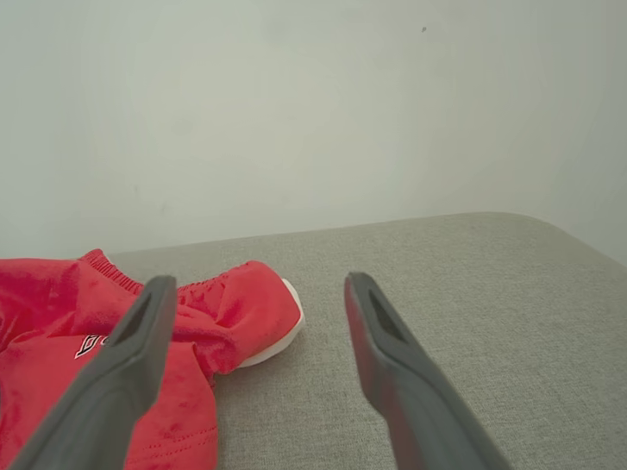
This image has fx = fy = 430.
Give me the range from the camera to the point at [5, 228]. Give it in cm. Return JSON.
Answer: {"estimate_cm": 60.4}
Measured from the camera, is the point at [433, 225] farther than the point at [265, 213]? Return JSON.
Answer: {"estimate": false}
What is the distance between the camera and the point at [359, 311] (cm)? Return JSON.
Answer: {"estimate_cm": 9.7}
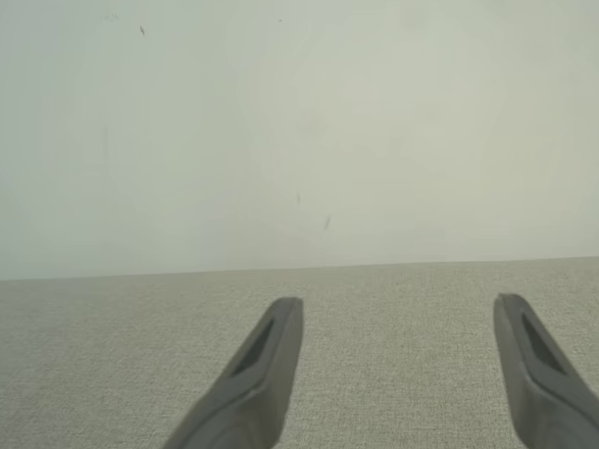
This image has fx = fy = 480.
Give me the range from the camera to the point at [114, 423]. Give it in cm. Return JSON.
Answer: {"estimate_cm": 30.8}
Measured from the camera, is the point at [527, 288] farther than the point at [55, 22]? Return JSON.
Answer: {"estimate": false}
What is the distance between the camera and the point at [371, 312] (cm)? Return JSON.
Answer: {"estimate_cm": 38.5}
